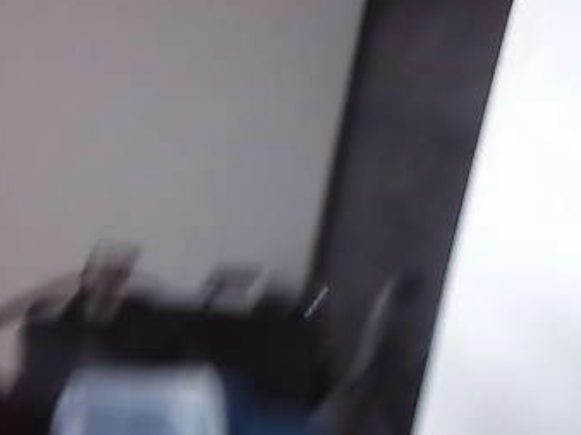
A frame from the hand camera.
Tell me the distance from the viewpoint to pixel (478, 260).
0.52 m.
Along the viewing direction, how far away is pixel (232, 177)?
2.68 m.
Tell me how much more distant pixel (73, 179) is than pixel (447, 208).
0.61 m.
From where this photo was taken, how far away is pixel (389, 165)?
2.40 m.
